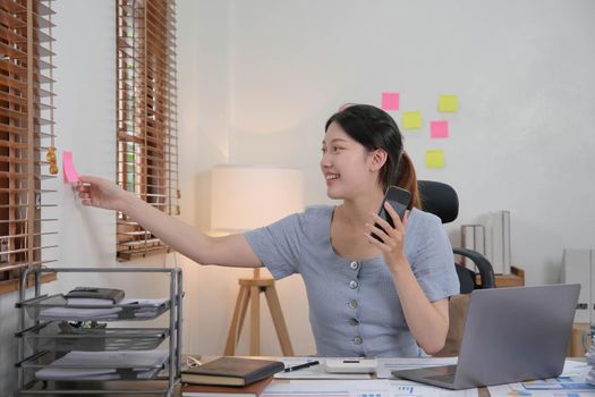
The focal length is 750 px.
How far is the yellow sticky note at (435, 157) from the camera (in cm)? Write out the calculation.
Endpoints: (424, 158), (445, 158)
True size ~ 11.0 cm
Apparent size = 445 - 424 = 21 px
Depth = focal length * true size / apparent size = 750 * 11.0 / 21 = 392.9 cm
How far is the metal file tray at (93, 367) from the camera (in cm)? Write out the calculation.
Endpoints: (37, 370), (163, 368)
True size ~ 25.8 cm
Apparent size = sqrt((163 - 37)**2 + (370 - 368)**2) = 126 px
Depth = focal length * true size / apparent size = 750 * 25.8 / 126 = 153.6 cm
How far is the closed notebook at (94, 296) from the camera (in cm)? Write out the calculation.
Endpoints: (63, 295), (124, 296)
True size ~ 13.2 cm
Apparent size = sqrt((124 - 63)**2 + (296 - 295)**2) = 61 px
Depth = focal length * true size / apparent size = 750 * 13.2 / 61 = 162.3 cm
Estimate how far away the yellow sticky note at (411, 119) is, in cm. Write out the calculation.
Endpoints: (401, 120), (422, 120)
True size ~ 11.3 cm
Apparent size = 422 - 401 = 21 px
Depth = focal length * true size / apparent size = 750 * 11.3 / 21 = 403.6 cm
